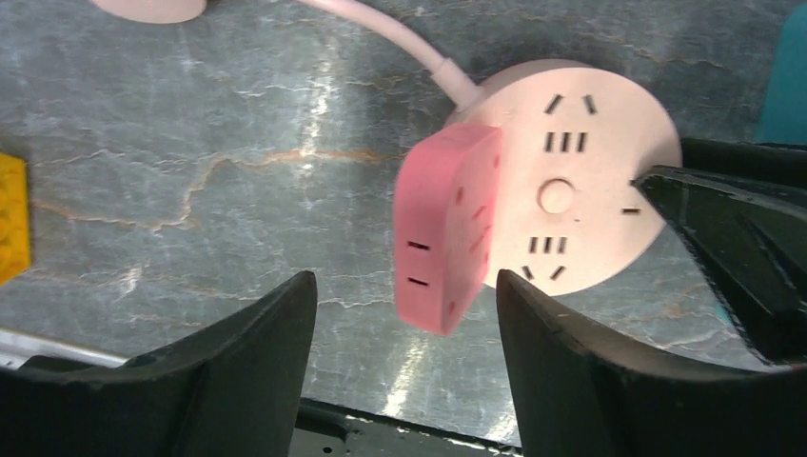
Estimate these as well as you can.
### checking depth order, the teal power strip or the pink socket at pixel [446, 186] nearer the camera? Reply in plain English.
Of the teal power strip and the pink socket at pixel [446, 186], nearest the camera position is the pink socket.

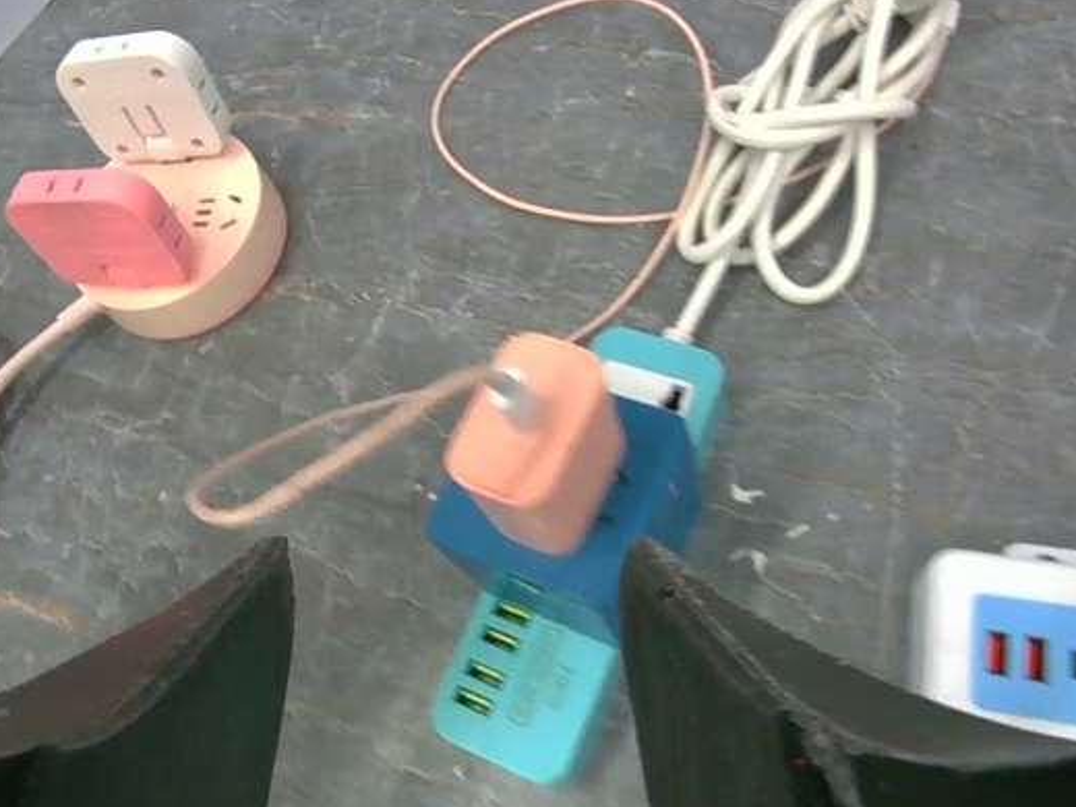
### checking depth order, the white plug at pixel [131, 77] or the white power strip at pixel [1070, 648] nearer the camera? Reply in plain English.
Of the white plug at pixel [131, 77] and the white power strip at pixel [1070, 648], nearest the camera position is the white power strip.

